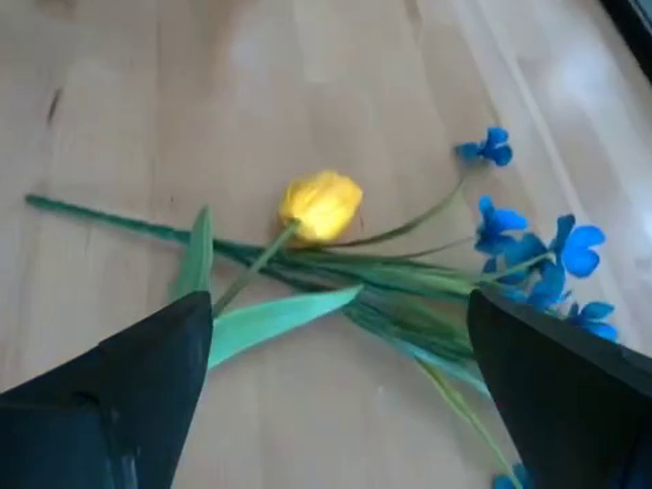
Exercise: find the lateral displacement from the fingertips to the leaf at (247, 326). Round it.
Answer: 1 in left
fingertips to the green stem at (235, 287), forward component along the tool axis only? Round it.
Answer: 3 in
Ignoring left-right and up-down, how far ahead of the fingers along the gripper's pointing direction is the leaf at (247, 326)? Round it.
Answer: 2 in
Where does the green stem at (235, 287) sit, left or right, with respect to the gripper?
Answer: Left
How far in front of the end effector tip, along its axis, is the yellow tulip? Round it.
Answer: 4 in
